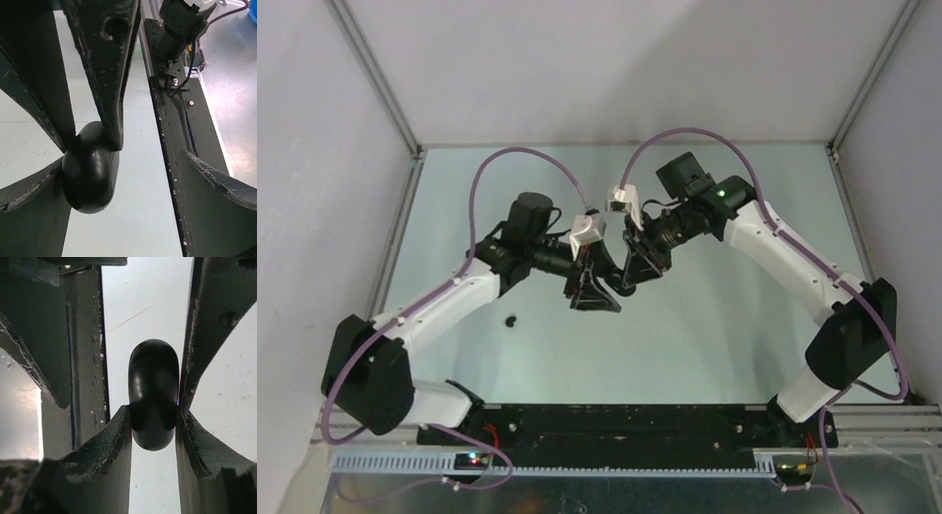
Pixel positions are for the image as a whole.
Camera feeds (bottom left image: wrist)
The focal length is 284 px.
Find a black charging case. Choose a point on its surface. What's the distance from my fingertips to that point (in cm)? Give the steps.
Where the fingertips would meet: pixel (155, 412), depth ≈ 14.9 cm
Black charging case: pixel (154, 379), depth ≈ 12.6 cm
Forward = object depth − fingertip depth = 12.6 − 14.9 = -2.3 cm
Right of the fingertips ≈ 0.0 cm
Down from the fingertips ≈ -1.7 cm
Straight-line distance = √(forward² + right² + down²) = √((-2.3)² + 0.0² + (-1.7)²) = 2.9 cm
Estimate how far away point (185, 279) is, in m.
0.368
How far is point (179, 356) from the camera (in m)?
0.369
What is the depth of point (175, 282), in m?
0.373
